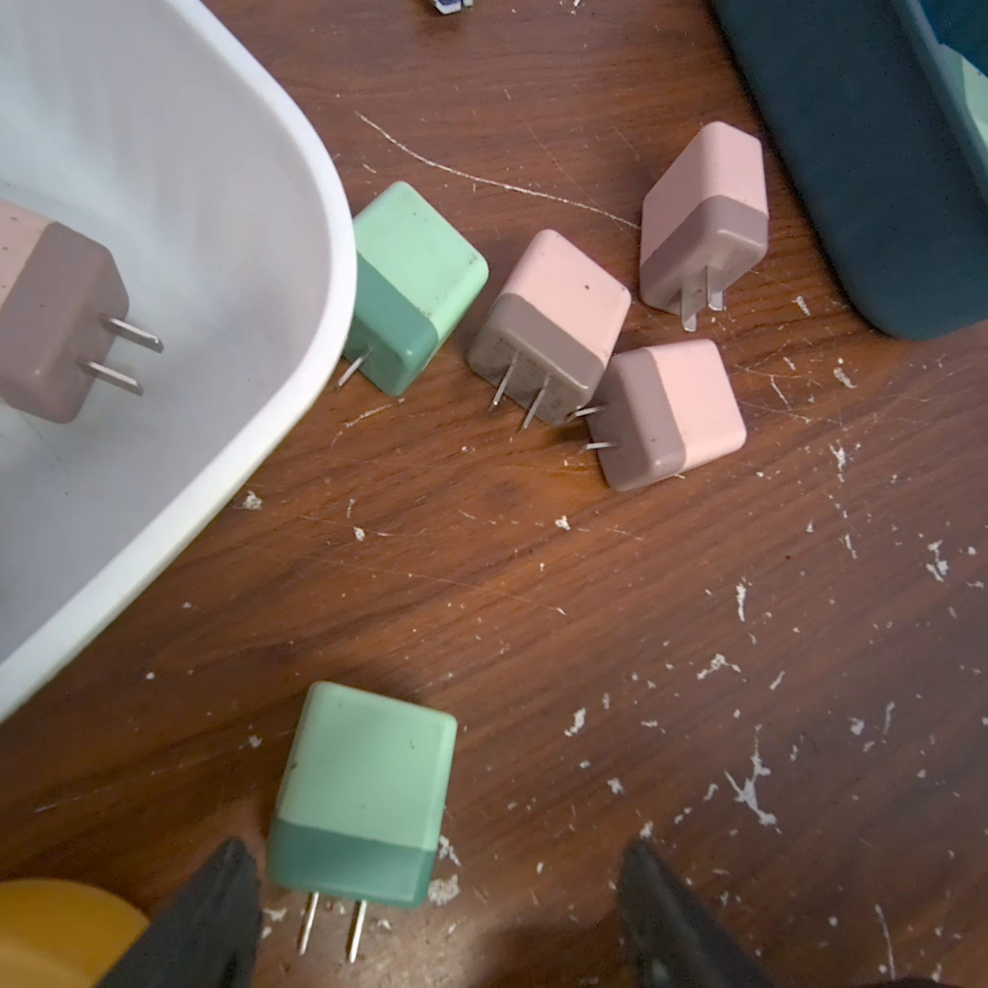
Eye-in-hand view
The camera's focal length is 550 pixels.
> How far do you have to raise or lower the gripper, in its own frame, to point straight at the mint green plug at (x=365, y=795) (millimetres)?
In the gripper's frame, the vertical correction needed to align with the mint green plug at (x=365, y=795) is 27 millimetres down.
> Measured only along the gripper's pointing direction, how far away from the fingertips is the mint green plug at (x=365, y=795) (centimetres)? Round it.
The axial distance from the jaws to the mint green plug at (x=365, y=795) is 3 centimetres.
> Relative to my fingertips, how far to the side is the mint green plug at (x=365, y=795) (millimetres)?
The left-right offset of the mint green plug at (x=365, y=795) with respect to the end effector is 16 millimetres to the left.
